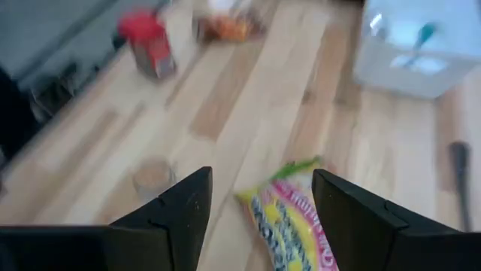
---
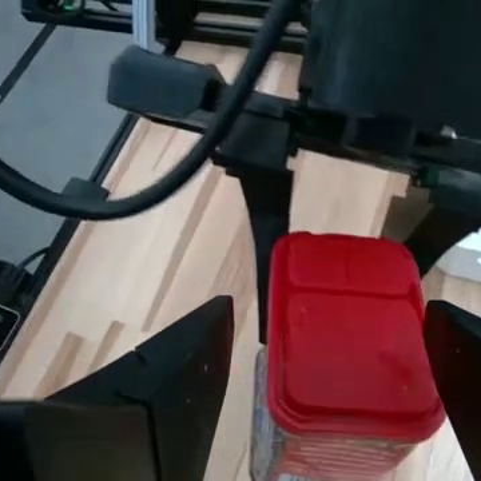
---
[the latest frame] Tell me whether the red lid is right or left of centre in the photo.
right
